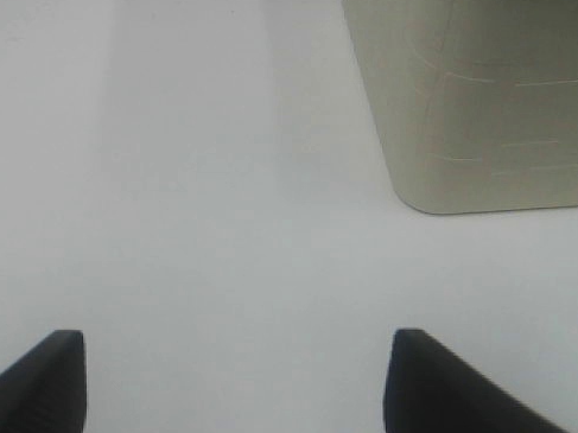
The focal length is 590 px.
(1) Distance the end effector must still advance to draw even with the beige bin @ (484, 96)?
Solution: 0.248 meters
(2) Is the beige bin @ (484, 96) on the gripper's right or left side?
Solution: right
